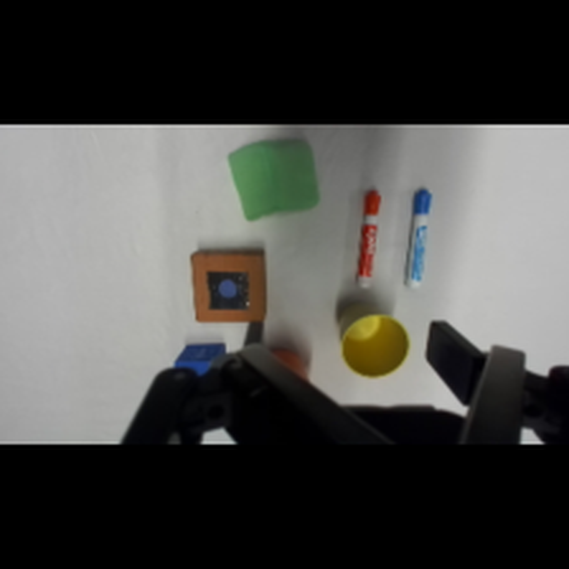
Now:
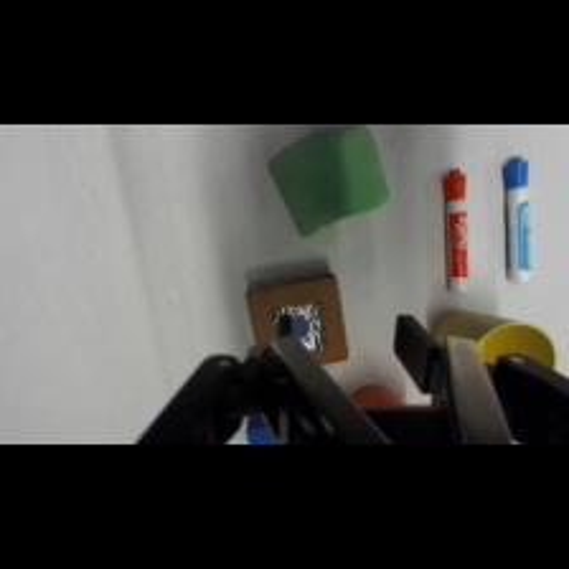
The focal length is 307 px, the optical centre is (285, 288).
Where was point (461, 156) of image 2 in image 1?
[381, 180]
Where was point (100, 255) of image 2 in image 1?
[84, 204]
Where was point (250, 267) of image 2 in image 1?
[202, 237]
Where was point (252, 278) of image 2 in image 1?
[202, 245]
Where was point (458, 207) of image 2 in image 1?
[371, 220]
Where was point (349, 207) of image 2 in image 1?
[285, 203]
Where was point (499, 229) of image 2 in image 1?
[403, 244]
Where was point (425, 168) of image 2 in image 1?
[352, 185]
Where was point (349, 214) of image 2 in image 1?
[284, 209]
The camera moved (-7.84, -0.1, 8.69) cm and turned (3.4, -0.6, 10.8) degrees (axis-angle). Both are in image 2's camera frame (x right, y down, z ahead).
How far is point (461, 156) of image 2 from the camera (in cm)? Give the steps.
Match in image 1: (381, 180)
Lens distortion: small
Corrected for the turn = (381, 180) rotated by (-3.4, 0.6, -10.8) degrees = (363, 184)
Disparity in x = 363 − 461 = -98 px
Pixels from centre = 363 − 285 = 78 px
Depth = (focal length × move right − pixels from centre × move ahead) / disparity = (307 × (-7.84) − 78 × 8.69) / (-98) = (-2406.88 − 677.82) / (-98) = -3084.7 / (-98) = 31.5 cm
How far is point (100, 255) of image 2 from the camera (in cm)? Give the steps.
Match in image 1: (84, 204)
Lens distortion: small
Corrected for the turn = (84, 204) rotated by (-3.4, 0.6, -10.8) degrees = (80, 262)
Disparity in x = 80 − 100 = -20 px
Pixels from centre = 80 − 285 = -205 px
Depth = (focal length × move right − pixels from centre × move ahead) / disparity = (307 × (-7.84) − (-205) × 8.69) / (-20) = (-2406.88 − (-1781.45)) / (-20) = -625.43 / (-20) = 31.3 cm
